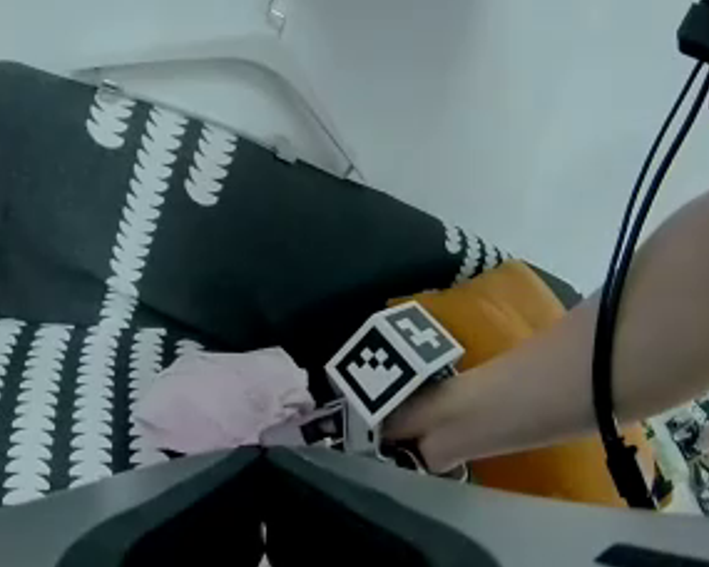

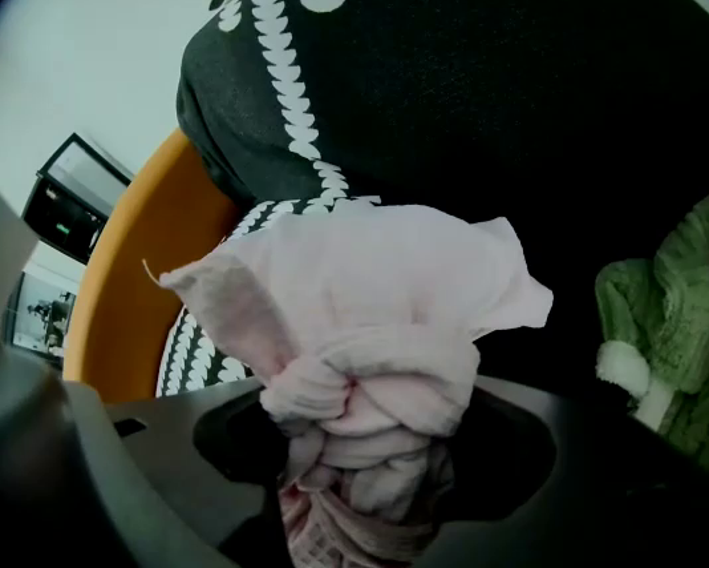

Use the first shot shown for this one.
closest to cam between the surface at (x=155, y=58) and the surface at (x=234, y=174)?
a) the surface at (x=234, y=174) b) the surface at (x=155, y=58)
b

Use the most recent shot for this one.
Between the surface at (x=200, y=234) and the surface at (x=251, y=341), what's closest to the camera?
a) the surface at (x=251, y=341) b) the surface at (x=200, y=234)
a

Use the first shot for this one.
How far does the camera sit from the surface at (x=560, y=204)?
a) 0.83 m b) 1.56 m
a

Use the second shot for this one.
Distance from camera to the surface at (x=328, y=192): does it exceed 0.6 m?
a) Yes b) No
b

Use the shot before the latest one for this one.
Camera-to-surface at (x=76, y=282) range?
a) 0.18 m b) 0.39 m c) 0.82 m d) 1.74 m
b

